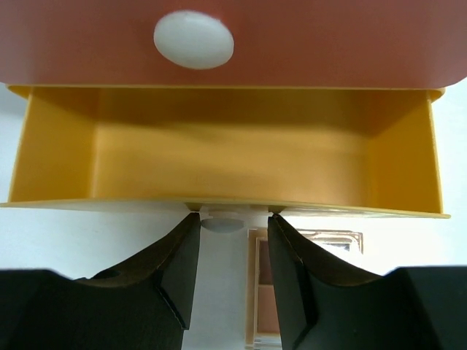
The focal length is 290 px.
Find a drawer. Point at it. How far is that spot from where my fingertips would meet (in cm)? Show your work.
Where the fingertips would meet: pixel (233, 220), depth ≈ 14.9 cm
Drawer: pixel (349, 151), depth ≈ 18.1 cm
Forward = object depth - fingertip depth = 18.1 - 14.9 = 3.2 cm
Right of the fingertips ≈ 7.3 cm
Down from the fingertips ≈ -3.9 cm
Distance = √(forward² + right² + down²) = √(3.2² + 7.3² + (-3.9)²) = 8.9 cm
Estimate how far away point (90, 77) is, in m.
0.096
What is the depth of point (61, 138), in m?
0.150
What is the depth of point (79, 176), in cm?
17.0
